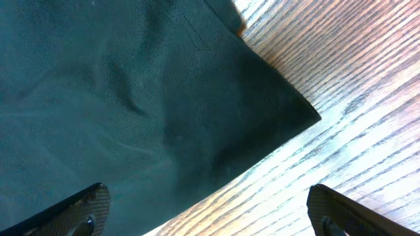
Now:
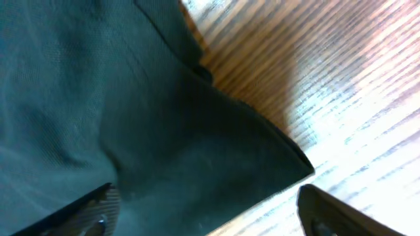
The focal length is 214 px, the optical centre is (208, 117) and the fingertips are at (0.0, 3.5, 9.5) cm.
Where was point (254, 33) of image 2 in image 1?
[275, 26]
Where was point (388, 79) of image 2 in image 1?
[376, 61]
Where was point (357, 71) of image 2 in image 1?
[352, 54]
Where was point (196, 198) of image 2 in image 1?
[226, 145]
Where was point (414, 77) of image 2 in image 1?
[396, 59]
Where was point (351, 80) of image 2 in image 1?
[348, 61]
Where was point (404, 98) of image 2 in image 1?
[390, 76]
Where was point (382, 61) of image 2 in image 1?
[371, 47]
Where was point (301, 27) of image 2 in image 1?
[310, 22]
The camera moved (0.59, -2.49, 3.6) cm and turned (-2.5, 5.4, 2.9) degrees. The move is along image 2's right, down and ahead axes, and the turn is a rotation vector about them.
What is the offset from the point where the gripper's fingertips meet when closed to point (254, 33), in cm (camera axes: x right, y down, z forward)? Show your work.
Same point in image 1: (275, 26)
Lens distortion: small
Corrected for the turn = (275, 26) rotated by (2.5, -5.4, -2.9) degrees = (250, 14)
Disparity in y = 14 - 33 = -19 px
Pixels from centre = 14 - 117 = -103 px
Depth = (focal length * move down - pixels from centre * move ahead) / disparity = (214 * (-2.49) - (-103) * 3.6) / (-19) = (-532.86 - (-370.8)) / (-19) = -162.06 / (-19) = 8.5 cm
Right of the camera = (x - centre x) * depth / focal length = (254 - 208) * 8.5 / 214 = 1.8 cm
Down from the camera = (y - centre y) * depth / focal length = (33 - 117) * 8.5 / 214 = -3.3 cm
Offset = (right, down, depth) - fingertips = (1.8, -3.3, 8.5) - (0.0, 3.5, 9.5) = (1.8, -6.8, -1.0) cm
Between the fingers? no
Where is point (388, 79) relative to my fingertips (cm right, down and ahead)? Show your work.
Same point in image 1: (376, 61)
Lens distortion: small
Corrected for the turn = (376, 61) rotated by (2.5, -5.4, -2.9) degrees = (344, 47)
Disparity in x = 344 - 388 = -44 px
Pixels from centre = 344 - 208 = 136 px
Depth = (focal length * move right - pixels from centre * move ahead) / disparity = (214 * 0.59 - 136 * 3.6) / (-44) = (126.26 - 489.6) / (-44) = -363.34 / (-44) = 8.3 cm
Right of the camera = (x - centre x) * depth / focal length = (388 - 208) * 8.3 / 214 = 7.0 cm
Down from the camera = (y - centre y) * depth / focal length = (79 - 117) * 8.3 / 214 = -1.5 cm
Offset = (right, down, depth) - fingertips = (7.0, -1.5, 8.3) - (0.0, 3.5, 9.5) = (7.0, -5.0, -1.2) cm
Between the fingers? no
